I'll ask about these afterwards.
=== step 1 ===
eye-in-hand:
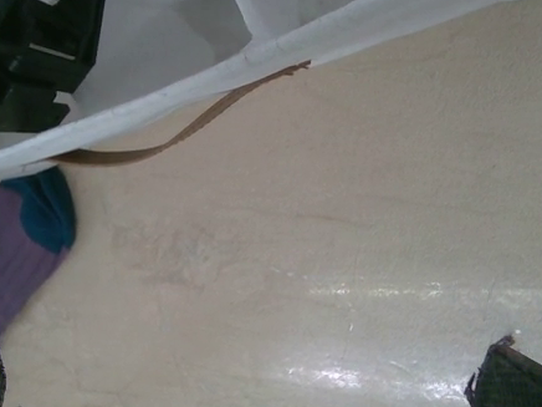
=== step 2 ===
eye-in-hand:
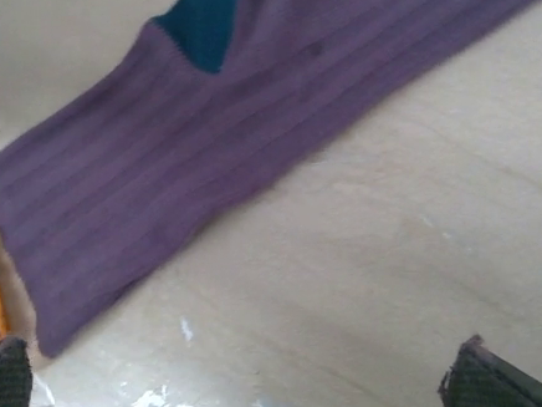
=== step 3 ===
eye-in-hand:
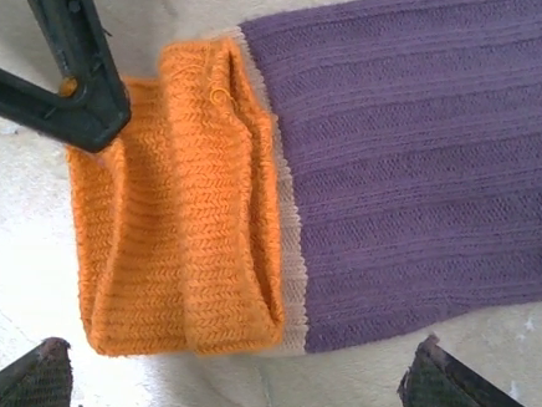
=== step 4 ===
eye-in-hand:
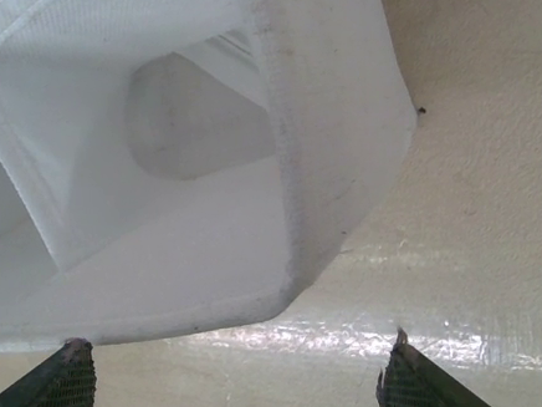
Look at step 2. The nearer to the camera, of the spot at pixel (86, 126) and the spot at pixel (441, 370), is the spot at pixel (441, 370).
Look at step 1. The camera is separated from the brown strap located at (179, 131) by 281 mm.
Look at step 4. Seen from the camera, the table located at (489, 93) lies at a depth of 159 mm.
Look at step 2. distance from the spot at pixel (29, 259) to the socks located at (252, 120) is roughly 108 mm
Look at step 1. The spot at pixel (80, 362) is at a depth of 362 mm.
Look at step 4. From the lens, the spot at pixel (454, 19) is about 157 mm away.
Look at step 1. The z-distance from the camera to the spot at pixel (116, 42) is 296 mm.
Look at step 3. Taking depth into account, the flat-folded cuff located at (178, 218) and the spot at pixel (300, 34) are 63 mm apart.
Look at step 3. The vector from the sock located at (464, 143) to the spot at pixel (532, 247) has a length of 30 mm.
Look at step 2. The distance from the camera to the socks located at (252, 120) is 194 mm.
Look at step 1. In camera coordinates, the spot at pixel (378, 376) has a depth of 240 mm.
